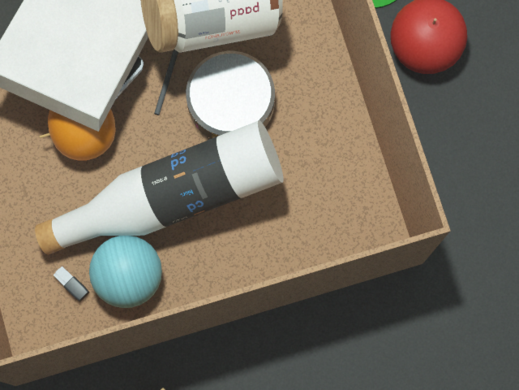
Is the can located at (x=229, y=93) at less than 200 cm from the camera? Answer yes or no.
Yes.
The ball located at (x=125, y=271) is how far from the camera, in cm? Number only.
107.9
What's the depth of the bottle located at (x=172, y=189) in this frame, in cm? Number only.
107.3
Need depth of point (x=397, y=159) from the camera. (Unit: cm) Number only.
109.8
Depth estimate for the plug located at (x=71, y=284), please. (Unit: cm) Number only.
113.0
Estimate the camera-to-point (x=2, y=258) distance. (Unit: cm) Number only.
114.8
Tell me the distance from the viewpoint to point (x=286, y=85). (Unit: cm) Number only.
118.5
